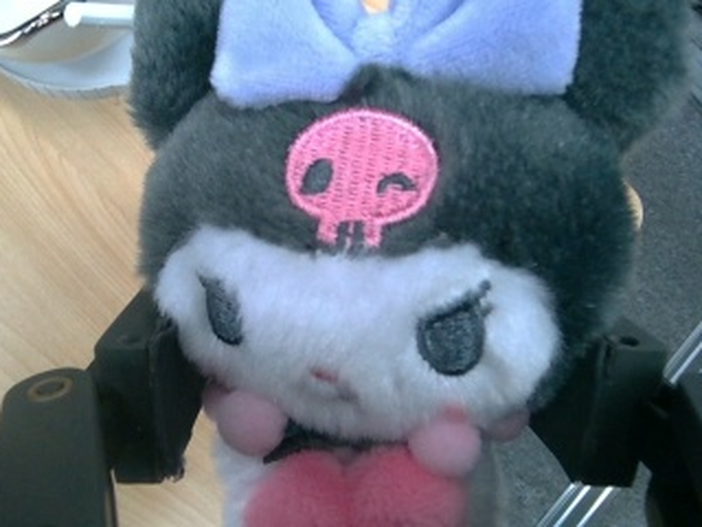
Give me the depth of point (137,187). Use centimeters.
29.8
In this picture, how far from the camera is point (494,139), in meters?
0.059
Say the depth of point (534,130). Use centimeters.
6.0
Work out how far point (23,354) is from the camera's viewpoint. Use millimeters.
284
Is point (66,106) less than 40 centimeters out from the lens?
yes
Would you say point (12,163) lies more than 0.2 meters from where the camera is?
yes
